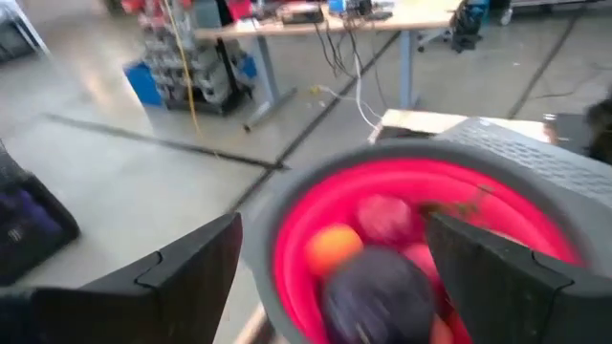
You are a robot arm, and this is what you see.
[request] How far left/right must the TCP travel to sit in line with the red fruit at (383,211)?
[reply] right 1.9 inches
[request] I'd like to know the vertical offset, gripper frame, from my fingers' line to the orange fruit at (335,244).
[reply] down 2.6 inches
[request] Looking at this photo, what's the depth of the red fruit at (383,211)?
[reply] ~9.5 inches
[request] In the direction the fingers point, how far is the orange fruit at (335,244) ahead of the jaws?
[reply] ~3.6 inches
